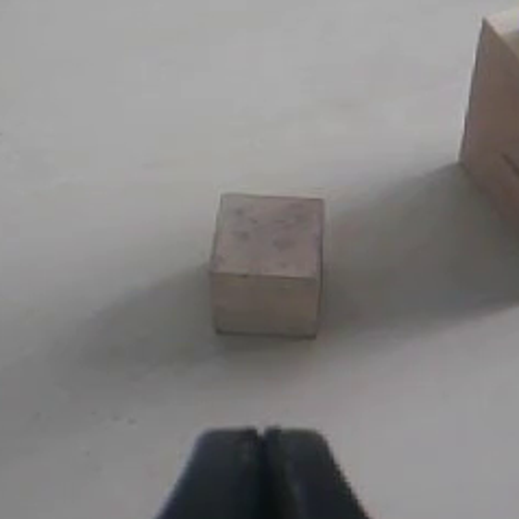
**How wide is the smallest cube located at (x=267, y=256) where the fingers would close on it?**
40 millimetres

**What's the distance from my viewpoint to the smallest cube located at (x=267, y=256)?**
389 millimetres

